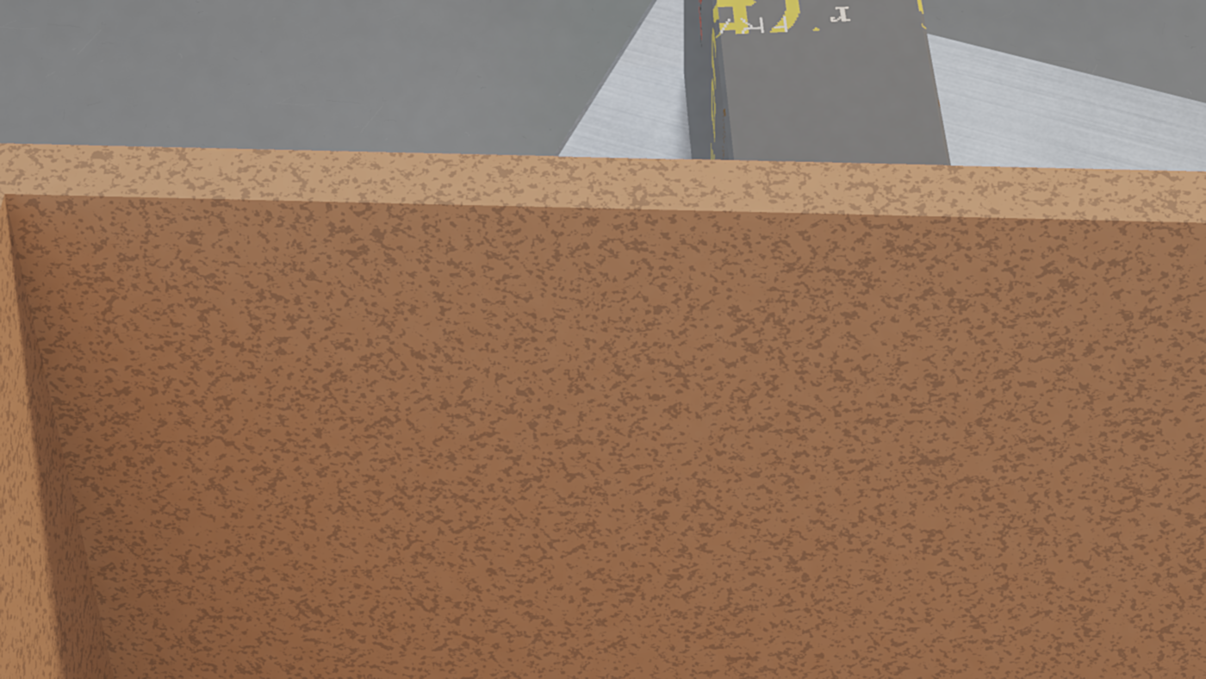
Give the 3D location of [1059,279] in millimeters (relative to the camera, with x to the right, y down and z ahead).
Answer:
(59, -8, 382)

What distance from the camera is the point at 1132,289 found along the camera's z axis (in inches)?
15.06

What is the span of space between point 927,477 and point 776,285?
0.043 metres

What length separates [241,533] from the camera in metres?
0.429

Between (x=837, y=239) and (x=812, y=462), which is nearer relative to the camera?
(x=837, y=239)

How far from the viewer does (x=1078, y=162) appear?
0.632 metres

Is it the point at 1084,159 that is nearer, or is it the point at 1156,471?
the point at 1156,471

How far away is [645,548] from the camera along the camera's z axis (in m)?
0.426

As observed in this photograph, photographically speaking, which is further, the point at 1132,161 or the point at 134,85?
the point at 134,85

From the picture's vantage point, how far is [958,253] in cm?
38.0

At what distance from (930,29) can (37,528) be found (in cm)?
149.6

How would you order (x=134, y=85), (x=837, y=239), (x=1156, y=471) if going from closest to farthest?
(x=837, y=239) → (x=1156, y=471) → (x=134, y=85)

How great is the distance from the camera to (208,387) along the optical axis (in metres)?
0.406

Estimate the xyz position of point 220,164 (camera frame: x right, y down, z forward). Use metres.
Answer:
(-0.050, -0.023, 0.385)

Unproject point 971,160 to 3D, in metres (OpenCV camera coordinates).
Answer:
(0.079, -0.038, 0.633)

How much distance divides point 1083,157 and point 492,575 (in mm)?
245

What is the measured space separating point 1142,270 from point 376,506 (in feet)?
0.379

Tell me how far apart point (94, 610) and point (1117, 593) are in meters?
0.151

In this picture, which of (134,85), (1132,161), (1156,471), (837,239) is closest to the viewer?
(837,239)

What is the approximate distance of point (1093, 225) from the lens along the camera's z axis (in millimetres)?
375

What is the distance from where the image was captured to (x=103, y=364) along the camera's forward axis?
15.90 inches

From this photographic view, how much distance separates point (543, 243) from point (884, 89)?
144mm

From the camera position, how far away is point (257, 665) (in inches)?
17.76
